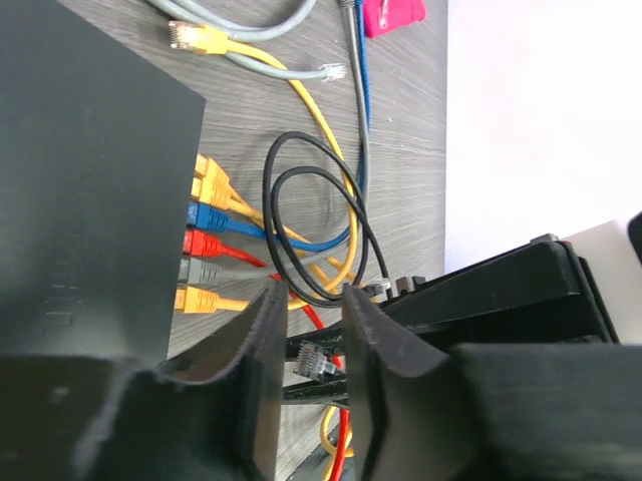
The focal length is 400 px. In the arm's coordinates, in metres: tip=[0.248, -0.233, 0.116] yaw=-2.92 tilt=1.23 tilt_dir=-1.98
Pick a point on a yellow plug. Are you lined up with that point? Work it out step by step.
Yellow plug: at (193, 37)
Going straight down, the gripper lands at: (182, 280)
Gap right in the picture ≈ 0.006 m
Gap up in the picture ≈ 0.117 m
Picture right, in the arm's axes = (cos(yaw), sin(yaw)) = (cos(-2.92), sin(-2.92)) = (-0.976, -0.220)
Picture up, in the arm's axes = (-sin(yaw), cos(yaw)) = (0.220, -0.976)
Move = gap right × picture right + gap up × picture up = 0.006 × (-0.976, -0.220) + 0.117 × (0.220, -0.976) = (0.020, -0.116) m
Target = tip + move = (0.248, -0.233) + (0.020, -0.116) = (0.268, -0.349) m
Distance to move = √(0.020² + (-0.116)²) = 0.118 m
Lined up (within 0.02 m)? 0.118 ≥ 0.02, so no
